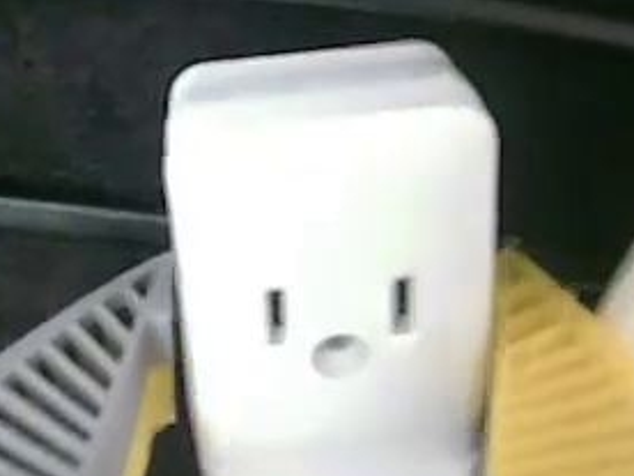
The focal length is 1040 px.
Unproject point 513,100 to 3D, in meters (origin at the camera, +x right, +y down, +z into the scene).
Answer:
(0.020, -0.014, 0.107)

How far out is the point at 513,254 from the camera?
0.380ft

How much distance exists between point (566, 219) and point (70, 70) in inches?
2.15

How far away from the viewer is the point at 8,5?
0.321ft

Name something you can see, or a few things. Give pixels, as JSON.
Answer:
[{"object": "white outlet socket", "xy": [329, 279]}]

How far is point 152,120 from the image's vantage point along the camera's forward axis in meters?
0.106

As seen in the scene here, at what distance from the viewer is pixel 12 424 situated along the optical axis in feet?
0.315

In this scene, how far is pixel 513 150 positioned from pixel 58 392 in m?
0.052

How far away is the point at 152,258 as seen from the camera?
11.4 cm

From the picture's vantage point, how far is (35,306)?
11.8cm

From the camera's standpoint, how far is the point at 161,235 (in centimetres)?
11.3

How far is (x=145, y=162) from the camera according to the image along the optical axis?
0.108m

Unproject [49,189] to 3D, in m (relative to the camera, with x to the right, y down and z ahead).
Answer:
(-0.028, -0.005, 0.109)
